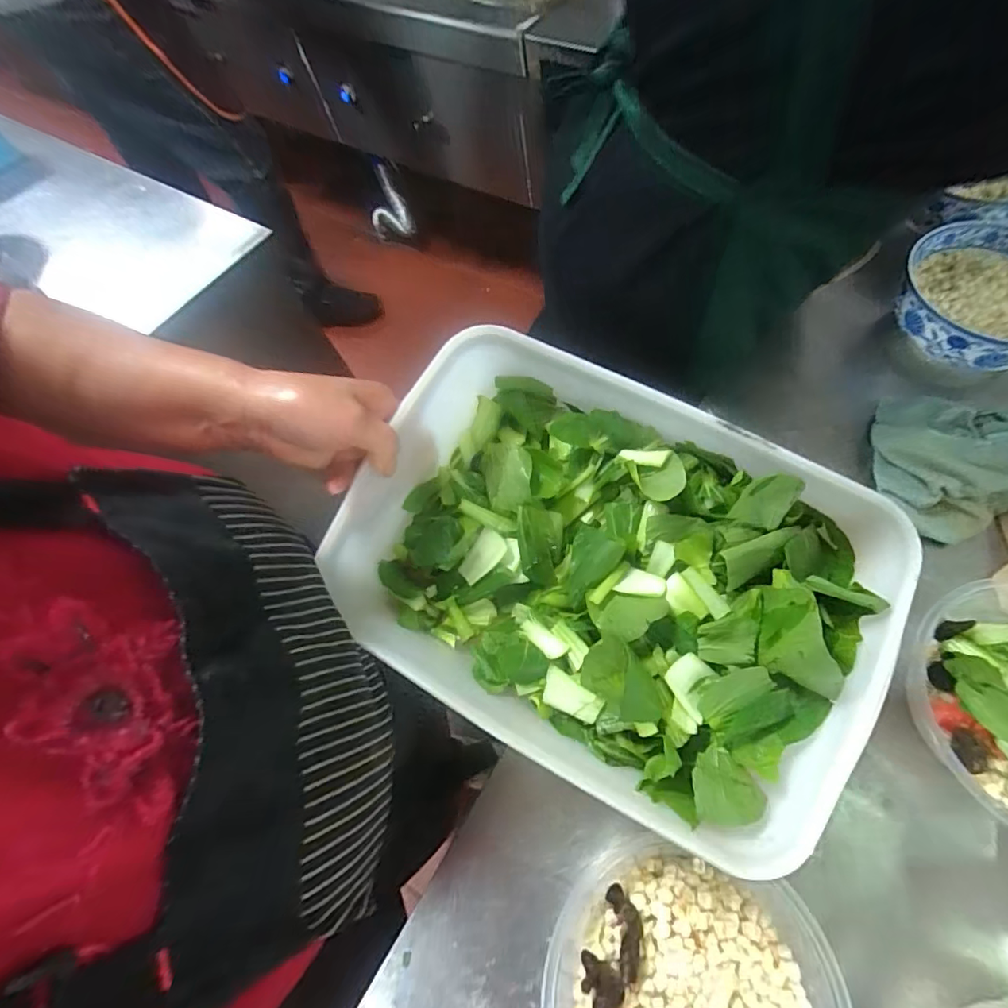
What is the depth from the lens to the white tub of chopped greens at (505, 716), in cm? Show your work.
Edge pixels: (352, 481), (870, 740)
Actual size parallel to the image plane: about 37.1 cm
Size in pixels = sqrt((870 - 352)^2 + (740 - 481)^2) = 579 px
Focal length: about 500 px
Depth = focal length * actual size / size in pixels = 500 * 37.1 / 579 = 32.0 cm
